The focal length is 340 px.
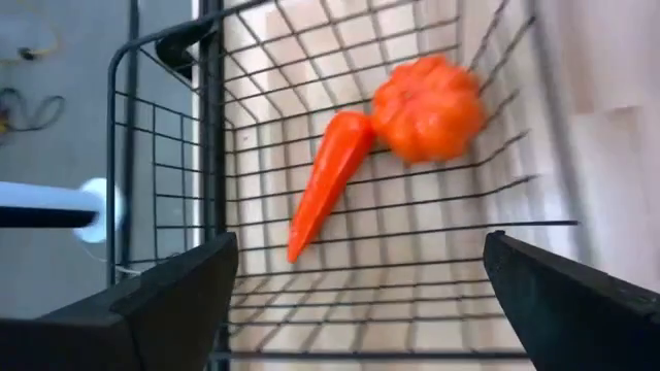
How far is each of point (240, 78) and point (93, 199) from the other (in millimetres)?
1550

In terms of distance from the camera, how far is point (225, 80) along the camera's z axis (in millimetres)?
338

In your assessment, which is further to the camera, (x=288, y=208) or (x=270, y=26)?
(x=270, y=26)

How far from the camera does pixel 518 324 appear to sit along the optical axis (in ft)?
0.297

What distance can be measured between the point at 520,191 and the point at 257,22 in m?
0.312

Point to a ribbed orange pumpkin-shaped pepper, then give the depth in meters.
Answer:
[430,106], 0.235 meters

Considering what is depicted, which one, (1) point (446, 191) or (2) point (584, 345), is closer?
(2) point (584, 345)

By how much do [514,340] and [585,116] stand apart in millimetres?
183

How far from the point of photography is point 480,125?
9.60 inches

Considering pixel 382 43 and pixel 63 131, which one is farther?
pixel 63 131

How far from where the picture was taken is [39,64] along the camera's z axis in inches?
73.92

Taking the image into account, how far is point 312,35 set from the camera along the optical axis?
1.121 ft

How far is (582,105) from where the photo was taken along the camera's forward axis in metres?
0.260

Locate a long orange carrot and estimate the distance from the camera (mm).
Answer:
(329, 177), 283 mm

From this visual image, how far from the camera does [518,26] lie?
282 mm

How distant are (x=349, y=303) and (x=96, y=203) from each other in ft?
5.413

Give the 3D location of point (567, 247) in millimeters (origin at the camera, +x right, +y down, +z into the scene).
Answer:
(179, 45, 252)

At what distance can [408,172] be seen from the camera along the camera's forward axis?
295 mm

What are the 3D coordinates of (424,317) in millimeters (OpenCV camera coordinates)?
(76, 107, 277)
